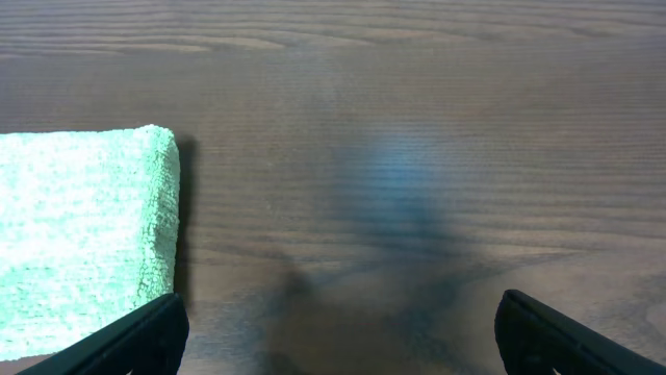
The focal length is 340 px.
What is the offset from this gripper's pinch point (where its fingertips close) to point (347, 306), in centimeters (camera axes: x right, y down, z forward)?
(0.7, 2.8, 8.0)

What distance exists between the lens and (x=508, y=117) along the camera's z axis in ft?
0.769

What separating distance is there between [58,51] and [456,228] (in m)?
0.342

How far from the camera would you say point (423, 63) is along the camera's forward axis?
263 millimetres

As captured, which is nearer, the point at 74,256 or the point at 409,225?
the point at 74,256

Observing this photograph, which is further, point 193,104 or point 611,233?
point 193,104

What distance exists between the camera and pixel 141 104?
24.9 cm

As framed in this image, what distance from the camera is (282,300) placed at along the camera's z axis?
17.8cm

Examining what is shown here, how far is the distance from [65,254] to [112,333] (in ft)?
0.374

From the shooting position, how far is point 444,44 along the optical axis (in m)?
0.273

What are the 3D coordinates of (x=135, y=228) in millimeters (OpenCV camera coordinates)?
(-96, 19, 161)

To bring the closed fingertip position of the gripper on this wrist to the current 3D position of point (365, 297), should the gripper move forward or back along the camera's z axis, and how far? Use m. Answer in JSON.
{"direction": "forward", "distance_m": 0.082}

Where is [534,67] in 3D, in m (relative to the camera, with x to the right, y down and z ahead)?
(0.153, -0.093, 0.258)

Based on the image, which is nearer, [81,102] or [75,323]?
[75,323]

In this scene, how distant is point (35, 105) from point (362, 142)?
24.6cm

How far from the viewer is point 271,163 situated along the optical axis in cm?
22.0

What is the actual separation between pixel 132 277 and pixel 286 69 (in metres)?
0.182

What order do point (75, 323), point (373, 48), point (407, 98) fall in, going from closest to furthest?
point (75, 323) < point (407, 98) < point (373, 48)

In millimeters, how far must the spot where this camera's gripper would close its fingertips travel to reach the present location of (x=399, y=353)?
89

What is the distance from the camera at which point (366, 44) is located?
275mm

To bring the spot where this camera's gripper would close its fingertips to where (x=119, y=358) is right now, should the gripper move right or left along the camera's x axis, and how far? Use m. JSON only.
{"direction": "left", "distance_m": 0.043}

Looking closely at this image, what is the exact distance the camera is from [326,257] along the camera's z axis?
7.42 inches

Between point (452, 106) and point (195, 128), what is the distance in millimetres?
182

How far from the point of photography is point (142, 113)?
24.5 cm

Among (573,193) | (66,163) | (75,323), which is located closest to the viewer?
(75,323)

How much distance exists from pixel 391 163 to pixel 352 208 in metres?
0.042

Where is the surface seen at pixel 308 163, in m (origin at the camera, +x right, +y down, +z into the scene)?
(-0.018, -0.017, 0.220)
